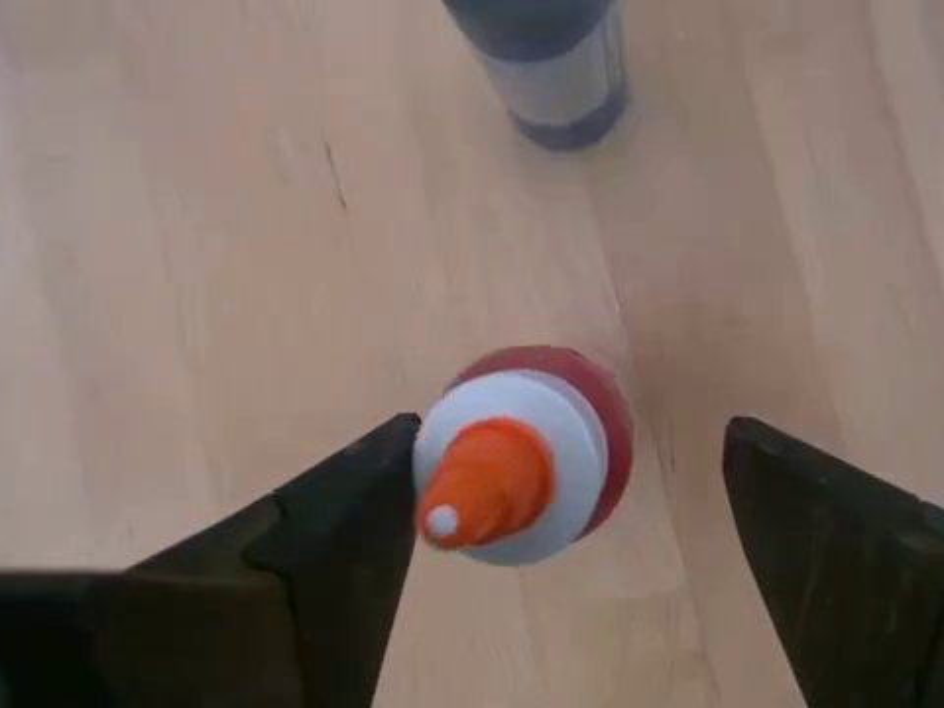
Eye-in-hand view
Query: Sideways adjustment for the small red bottle at (530, 457)?
Result: left 9mm
Query: For the next grasp on the cap at (478, 425), shift left or shift right?
[A] left [B] right
Result: [A] left
Query: What translation, sideways and vertical only, points the jaws at the blue bottle at (539, 71)?
[A] left 6mm and up 63mm [B] left 6mm and down 63mm
Result: [A] left 6mm and up 63mm
Query: how much further forward from the gripper tips to the blue bottle at (539, 71)
[A] 22mm [B] 49mm [C] 10mm [D] 108mm
Result: [B] 49mm
